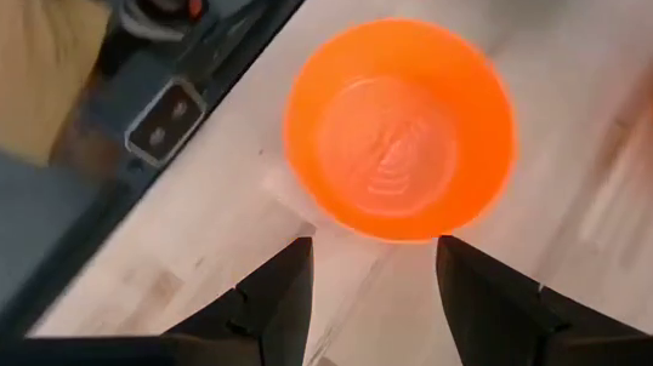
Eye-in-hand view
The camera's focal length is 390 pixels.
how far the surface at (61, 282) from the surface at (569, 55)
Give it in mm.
~347 millimeters
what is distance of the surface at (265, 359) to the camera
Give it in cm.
~6.1 centimeters
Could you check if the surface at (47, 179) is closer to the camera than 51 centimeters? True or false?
True
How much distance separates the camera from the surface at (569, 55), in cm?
~26.0 centimeters
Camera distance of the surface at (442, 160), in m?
~0.240 meters
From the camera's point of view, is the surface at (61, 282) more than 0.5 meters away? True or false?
False
